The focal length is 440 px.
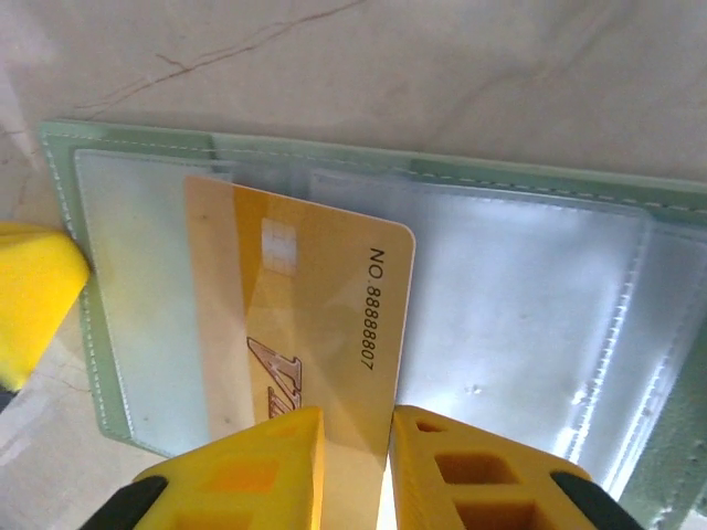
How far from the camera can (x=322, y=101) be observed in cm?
8.2

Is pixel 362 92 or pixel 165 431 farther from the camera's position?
pixel 165 431

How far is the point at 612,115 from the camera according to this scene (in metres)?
0.07

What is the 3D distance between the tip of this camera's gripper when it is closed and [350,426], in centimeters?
0.3

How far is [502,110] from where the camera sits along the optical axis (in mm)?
71

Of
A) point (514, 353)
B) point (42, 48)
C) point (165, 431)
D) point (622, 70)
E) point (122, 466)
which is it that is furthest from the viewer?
point (122, 466)

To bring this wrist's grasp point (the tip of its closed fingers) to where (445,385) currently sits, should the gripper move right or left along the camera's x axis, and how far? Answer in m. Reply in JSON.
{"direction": "right", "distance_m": 0.019}

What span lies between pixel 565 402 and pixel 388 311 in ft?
0.12

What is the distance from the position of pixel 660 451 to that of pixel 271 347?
7.7cm

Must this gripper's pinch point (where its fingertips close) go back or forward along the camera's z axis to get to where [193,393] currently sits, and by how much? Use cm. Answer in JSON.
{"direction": "forward", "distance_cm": 3.3}

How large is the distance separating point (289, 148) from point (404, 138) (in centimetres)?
2.4

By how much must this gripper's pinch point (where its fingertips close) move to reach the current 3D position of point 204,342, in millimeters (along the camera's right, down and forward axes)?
(-39, -15, 20)

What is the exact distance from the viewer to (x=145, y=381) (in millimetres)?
138

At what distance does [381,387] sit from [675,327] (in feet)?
0.17

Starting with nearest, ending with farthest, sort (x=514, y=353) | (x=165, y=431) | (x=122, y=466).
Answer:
(x=514, y=353)
(x=165, y=431)
(x=122, y=466)

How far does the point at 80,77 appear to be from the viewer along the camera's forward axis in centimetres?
10.3

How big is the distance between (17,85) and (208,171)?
0.203ft

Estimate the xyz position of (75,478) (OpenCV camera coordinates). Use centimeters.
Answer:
(-12.6, 9.8, 19.8)

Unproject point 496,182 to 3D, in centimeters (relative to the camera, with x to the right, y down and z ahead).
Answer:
(2.6, -1.5, 7.6)

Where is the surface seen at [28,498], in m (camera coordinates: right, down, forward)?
(-0.172, 0.125, 0.232)

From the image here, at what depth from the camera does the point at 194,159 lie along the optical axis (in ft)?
0.33

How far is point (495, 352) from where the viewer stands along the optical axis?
0.09 metres

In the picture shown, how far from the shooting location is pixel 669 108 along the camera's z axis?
0.205 ft

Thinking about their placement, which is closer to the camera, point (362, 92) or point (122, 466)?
point (362, 92)

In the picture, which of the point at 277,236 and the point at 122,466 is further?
the point at 122,466

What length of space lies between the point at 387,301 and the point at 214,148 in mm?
52

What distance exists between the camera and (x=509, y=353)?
84 millimetres
